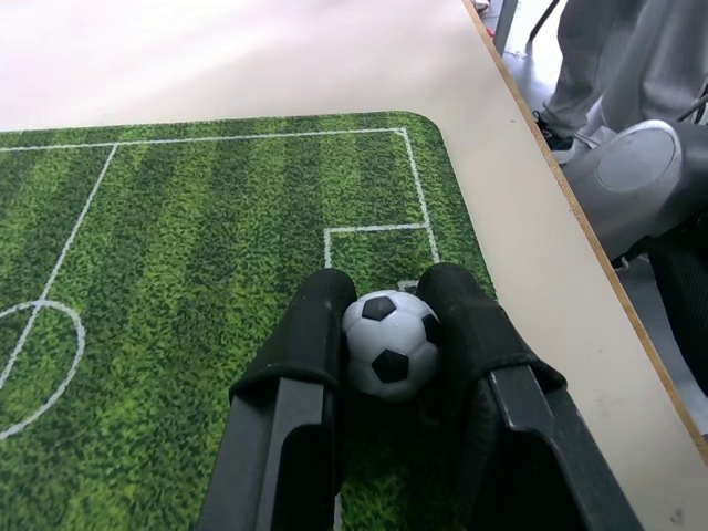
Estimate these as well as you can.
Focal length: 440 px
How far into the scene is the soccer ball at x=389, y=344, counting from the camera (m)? I'd say 0.076 metres.
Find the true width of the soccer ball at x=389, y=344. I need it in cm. Looks like 1.6 centimetres.
